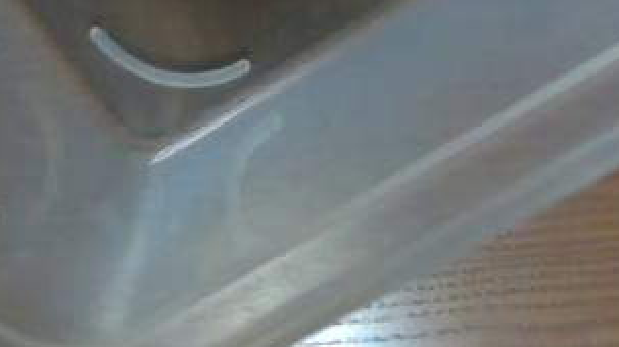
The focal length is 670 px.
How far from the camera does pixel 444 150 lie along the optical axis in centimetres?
17.5

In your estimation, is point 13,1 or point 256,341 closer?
point 13,1

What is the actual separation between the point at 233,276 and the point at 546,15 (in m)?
0.103

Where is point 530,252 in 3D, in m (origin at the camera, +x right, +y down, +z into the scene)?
(0.062, 0.022, 0.187)

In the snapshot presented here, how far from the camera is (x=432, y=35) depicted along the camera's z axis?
0.550 ft

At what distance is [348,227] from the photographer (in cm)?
17.7

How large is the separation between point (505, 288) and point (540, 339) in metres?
0.021

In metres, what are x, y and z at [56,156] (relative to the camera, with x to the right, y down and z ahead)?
(-0.064, -0.004, 0.166)

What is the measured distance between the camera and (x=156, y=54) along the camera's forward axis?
0.164 metres

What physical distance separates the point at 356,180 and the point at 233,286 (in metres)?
0.044

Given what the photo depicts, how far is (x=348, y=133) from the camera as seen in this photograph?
0.563 feet

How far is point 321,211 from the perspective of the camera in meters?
0.176

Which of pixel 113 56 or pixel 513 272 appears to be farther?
pixel 513 272

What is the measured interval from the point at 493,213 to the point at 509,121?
2.5cm

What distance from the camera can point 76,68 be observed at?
163mm

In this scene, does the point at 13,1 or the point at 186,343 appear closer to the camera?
the point at 13,1

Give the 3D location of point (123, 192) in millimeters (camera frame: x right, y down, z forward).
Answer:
(-48, 5, 170)

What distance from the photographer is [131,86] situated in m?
0.165

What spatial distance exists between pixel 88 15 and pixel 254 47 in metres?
0.040

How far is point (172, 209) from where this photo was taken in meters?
0.172

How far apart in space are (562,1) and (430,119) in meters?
0.042
